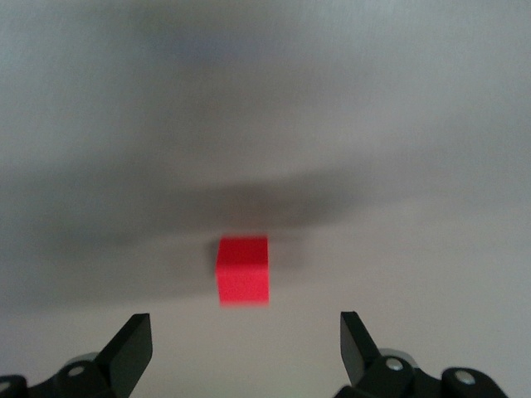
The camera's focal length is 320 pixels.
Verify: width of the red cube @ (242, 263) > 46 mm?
no
